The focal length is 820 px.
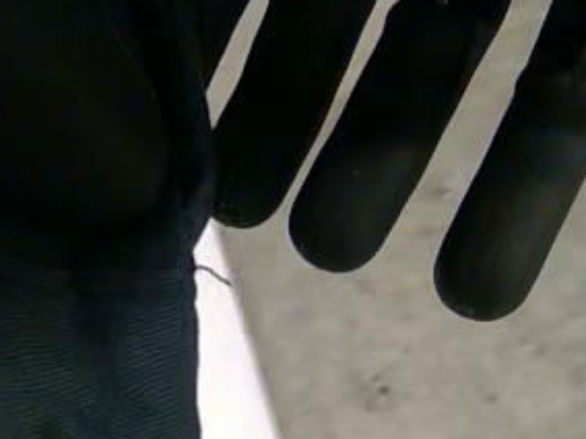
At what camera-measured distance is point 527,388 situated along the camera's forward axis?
506mm

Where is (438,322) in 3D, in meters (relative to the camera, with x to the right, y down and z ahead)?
(0.093, 0.067, 0.530)

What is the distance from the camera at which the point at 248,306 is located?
1.854ft

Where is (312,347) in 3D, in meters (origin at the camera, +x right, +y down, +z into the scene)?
(0.013, 0.087, 0.548)

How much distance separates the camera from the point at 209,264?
20.89 inches

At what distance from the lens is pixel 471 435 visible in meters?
0.508

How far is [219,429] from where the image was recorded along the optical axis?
429 mm

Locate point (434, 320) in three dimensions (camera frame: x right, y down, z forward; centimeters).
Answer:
(9.1, 6.6, 53.1)

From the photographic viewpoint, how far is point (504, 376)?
0.512 meters

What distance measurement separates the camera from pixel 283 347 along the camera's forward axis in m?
0.552

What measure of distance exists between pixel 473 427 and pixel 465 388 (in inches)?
0.98

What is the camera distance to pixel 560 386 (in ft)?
1.647

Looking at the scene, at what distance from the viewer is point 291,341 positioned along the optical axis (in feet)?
1.810
